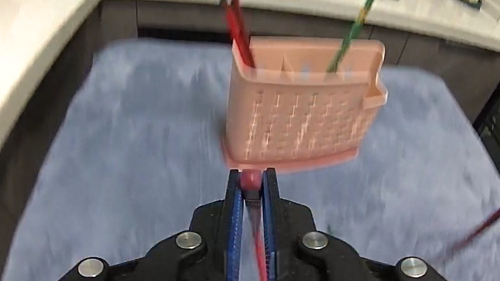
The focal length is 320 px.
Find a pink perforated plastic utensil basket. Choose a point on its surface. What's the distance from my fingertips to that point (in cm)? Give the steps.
Where the fingertips would meet: pixel (251, 178), depth ≈ 13.1 cm
Pink perforated plastic utensil basket: pixel (292, 115), depth ≈ 33.1 cm
Ahead = object depth − fingertip depth = 33.1 − 13.1 = 20.0 cm
Right of the fingertips ≈ 4.3 cm
Down from the fingertips ≈ -1.4 cm
Distance = √(ahead² + right² + down²) = √(20.0² + 4.3² + (-1.4)²) = 20.5 cm
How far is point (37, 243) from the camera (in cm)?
26.1
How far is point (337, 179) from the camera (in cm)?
39.4
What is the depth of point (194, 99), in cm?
46.8
